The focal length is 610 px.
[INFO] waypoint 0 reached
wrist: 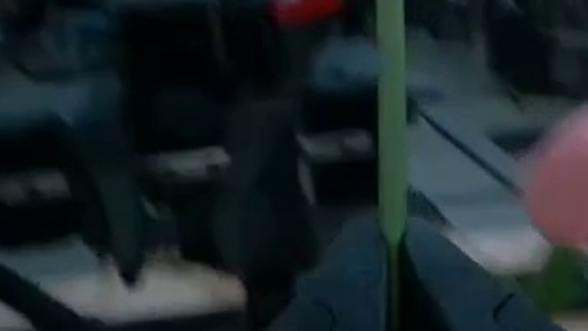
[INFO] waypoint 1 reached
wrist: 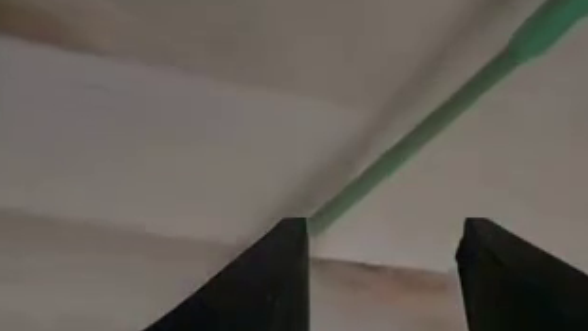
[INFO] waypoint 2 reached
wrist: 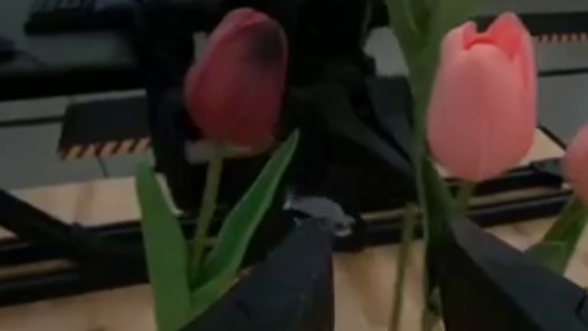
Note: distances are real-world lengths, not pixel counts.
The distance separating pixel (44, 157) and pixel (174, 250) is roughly 2.26 m.
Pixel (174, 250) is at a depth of 0.23 m.
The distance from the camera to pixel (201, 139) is 0.30 m.
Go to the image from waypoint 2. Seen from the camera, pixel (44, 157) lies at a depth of 2.32 m.
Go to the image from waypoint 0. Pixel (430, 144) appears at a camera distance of 3.48 m.
